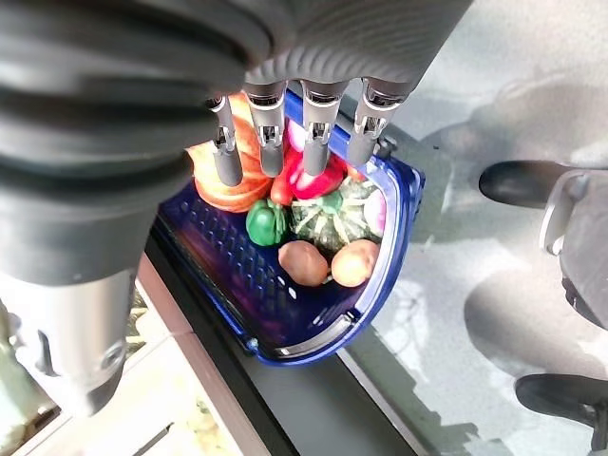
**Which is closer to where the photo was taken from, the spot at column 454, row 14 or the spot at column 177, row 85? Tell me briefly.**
The nearer one is the spot at column 177, row 85.

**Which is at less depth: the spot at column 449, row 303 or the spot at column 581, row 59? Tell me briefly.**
the spot at column 581, row 59

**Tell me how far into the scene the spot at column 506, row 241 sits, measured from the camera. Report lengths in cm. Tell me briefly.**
54.0 cm, roughly.

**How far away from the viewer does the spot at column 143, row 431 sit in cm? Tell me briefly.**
It's roughly 47.4 cm from the lens.

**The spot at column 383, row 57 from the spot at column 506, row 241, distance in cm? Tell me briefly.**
Around 58.7 cm, point to point.

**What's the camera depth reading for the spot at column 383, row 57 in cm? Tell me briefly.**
It's roughly 8.0 cm from the lens.

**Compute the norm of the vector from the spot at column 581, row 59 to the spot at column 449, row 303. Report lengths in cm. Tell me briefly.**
Straight line: 44.7 cm.

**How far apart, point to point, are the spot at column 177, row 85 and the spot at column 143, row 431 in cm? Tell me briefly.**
roughly 57.2 cm

